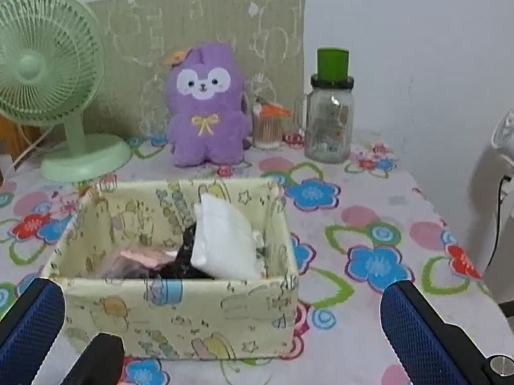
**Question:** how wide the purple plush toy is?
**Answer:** Roughly 0.124 metres.

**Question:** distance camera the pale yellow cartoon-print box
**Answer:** Roughly 0.271 metres.

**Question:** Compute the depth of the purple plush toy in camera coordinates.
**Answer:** Roughly 0.614 metres.

